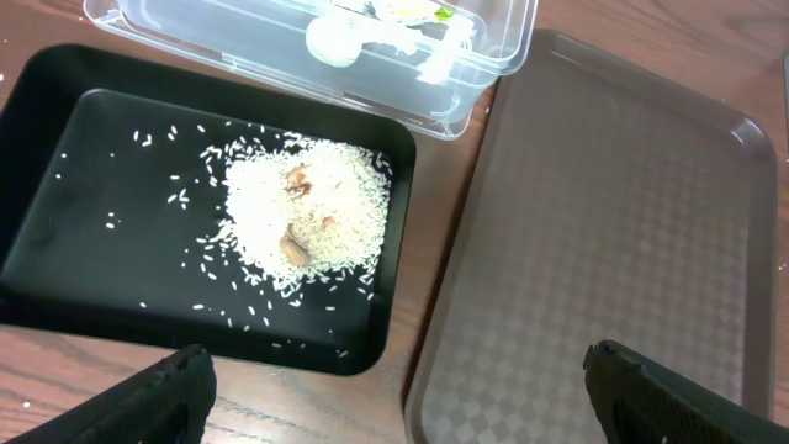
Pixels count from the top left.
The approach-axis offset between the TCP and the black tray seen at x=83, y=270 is 0.162 m.
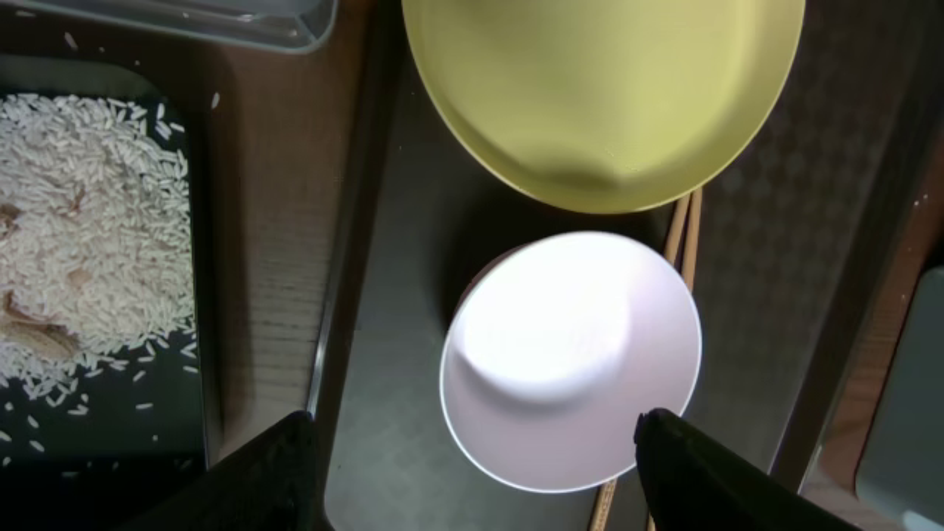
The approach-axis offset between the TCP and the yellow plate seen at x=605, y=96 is 0.172 m.
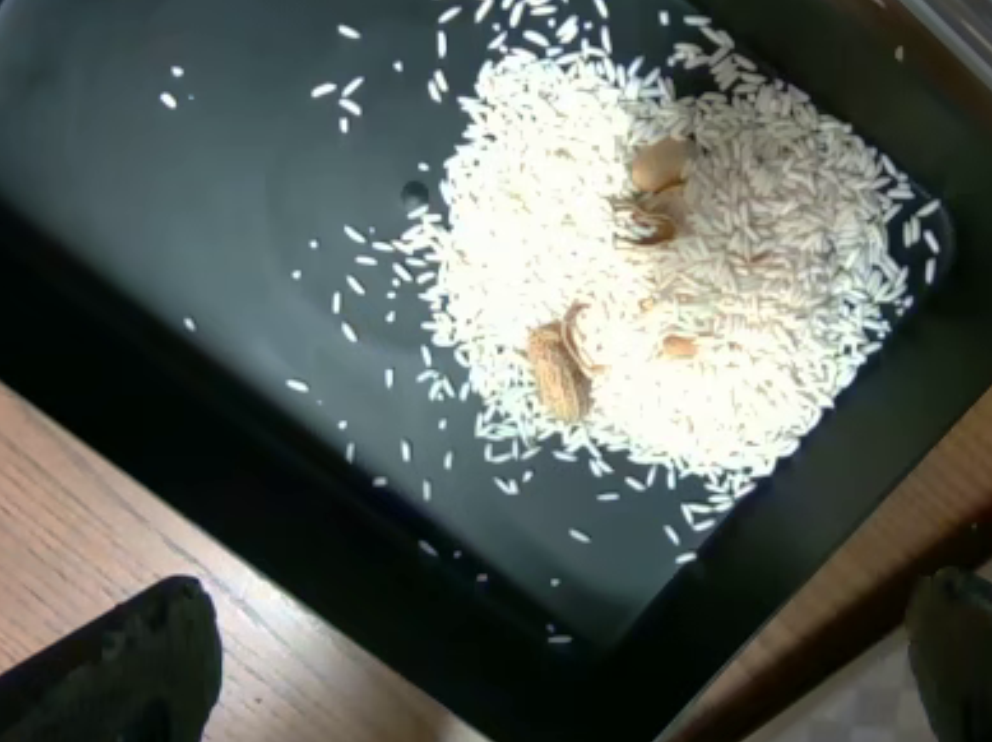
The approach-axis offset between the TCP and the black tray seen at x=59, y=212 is 0.158 m.
